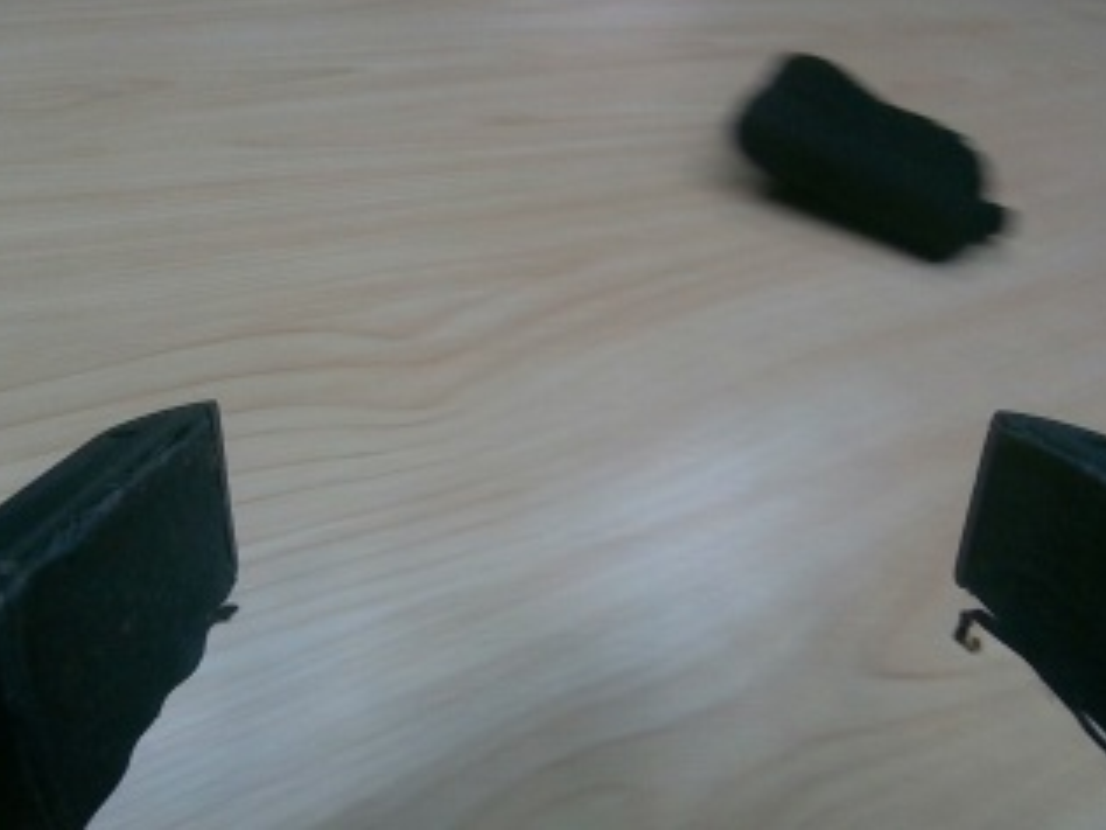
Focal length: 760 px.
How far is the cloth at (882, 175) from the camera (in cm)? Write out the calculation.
Physical size ≈ 9.3 cm
Endpoints: (750, 101), (991, 236)
Size in the image = √((991 - 750)² + (236 - 101)²) = 276 px
Distance = focal length · physical size / size in the image = 760 · 9.3 / 276 = 25.6 cm
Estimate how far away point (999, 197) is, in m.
0.290
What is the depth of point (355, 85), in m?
0.296
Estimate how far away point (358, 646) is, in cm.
13.7
